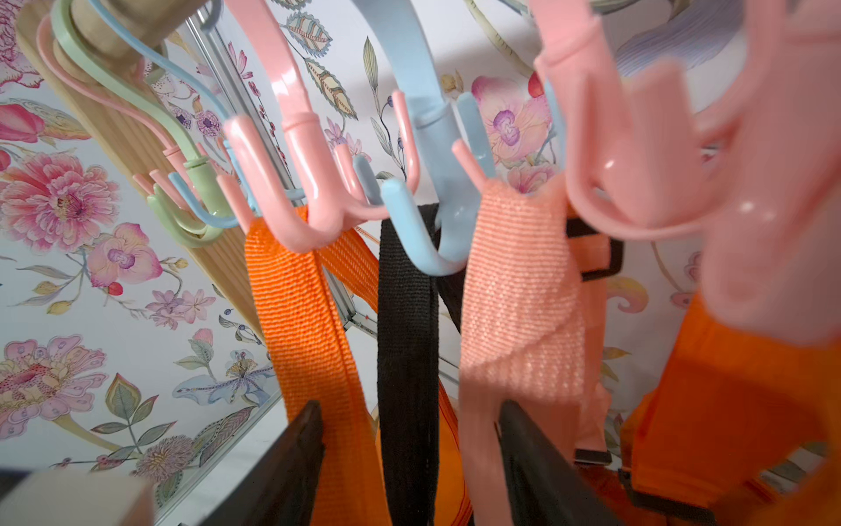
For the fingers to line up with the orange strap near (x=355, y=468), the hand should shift 18mm left.
